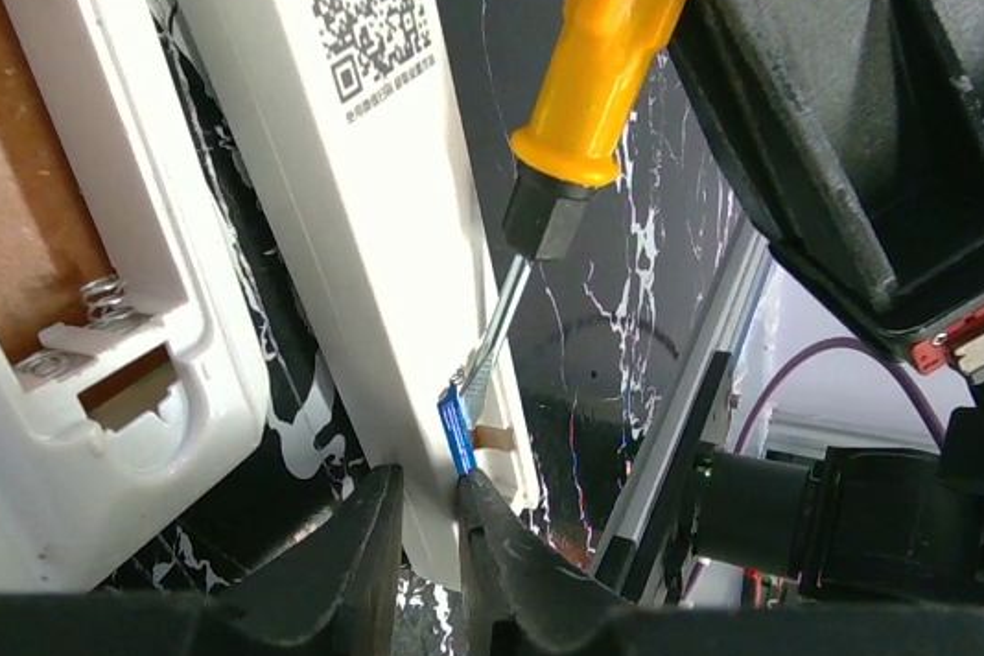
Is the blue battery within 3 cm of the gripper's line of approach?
Yes.
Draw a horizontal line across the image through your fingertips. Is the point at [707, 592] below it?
Yes.
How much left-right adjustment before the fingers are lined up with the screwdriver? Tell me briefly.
Estimate: 2.6 cm right.
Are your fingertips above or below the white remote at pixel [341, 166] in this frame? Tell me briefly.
In the frame, the fingertips are below the white remote at pixel [341, 166].
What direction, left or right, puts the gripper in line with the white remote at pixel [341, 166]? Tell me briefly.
Going by the photo, left.
